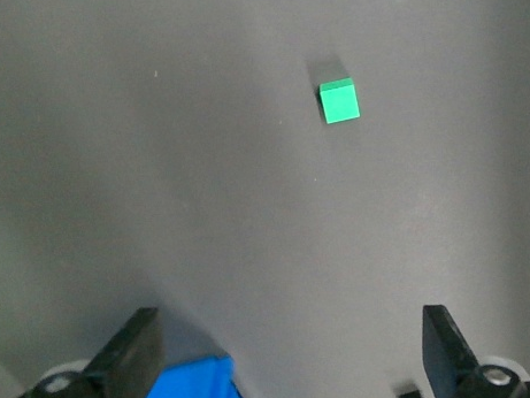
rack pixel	not in frame
